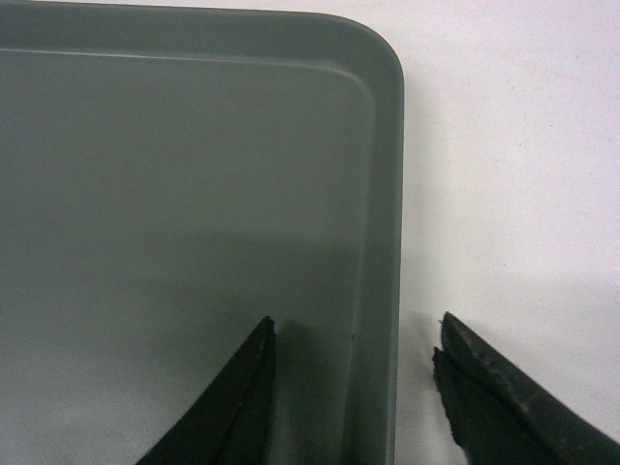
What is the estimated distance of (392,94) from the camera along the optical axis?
5.05 inches

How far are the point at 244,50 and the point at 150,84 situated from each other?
0.04 meters

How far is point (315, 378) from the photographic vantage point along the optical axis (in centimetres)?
10.0

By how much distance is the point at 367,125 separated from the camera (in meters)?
0.14

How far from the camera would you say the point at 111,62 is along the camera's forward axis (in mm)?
154

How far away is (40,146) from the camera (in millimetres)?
136

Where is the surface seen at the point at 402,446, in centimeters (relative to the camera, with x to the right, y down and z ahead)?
(2.1, 5.1, 9.5)

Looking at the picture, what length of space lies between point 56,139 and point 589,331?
18.2 centimetres

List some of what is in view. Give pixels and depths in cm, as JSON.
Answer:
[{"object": "bare checkout", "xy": [513, 145], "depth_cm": 13.8}, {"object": "tray", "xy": [175, 174], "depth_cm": 13.0}]

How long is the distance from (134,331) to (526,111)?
0.503ft

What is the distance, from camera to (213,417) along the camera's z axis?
6.5 cm

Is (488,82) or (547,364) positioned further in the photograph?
(488,82)

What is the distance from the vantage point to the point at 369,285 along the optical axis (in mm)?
108

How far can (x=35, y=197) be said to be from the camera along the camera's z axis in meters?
0.12

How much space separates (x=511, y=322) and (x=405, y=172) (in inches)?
2.25

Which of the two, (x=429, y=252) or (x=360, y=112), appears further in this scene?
(x=360, y=112)

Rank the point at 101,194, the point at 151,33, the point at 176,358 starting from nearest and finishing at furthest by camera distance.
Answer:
the point at 176,358 → the point at 101,194 → the point at 151,33

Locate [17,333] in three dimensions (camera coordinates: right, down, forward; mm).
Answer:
(-81, 26, 105)
